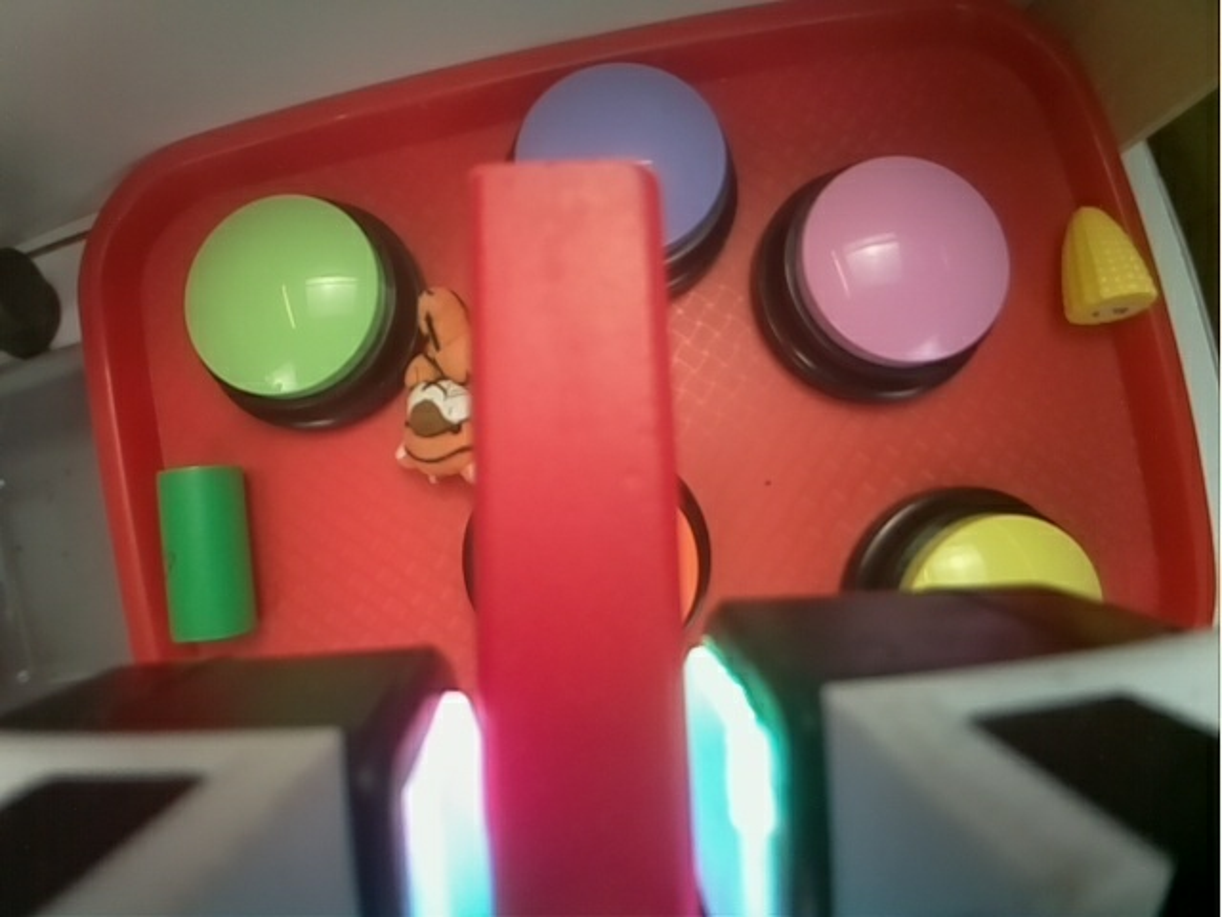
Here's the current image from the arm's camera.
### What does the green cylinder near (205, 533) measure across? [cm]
3.0 centimeters

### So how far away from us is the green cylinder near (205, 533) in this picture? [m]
0.221 meters

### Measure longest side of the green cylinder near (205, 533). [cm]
6.2 centimeters

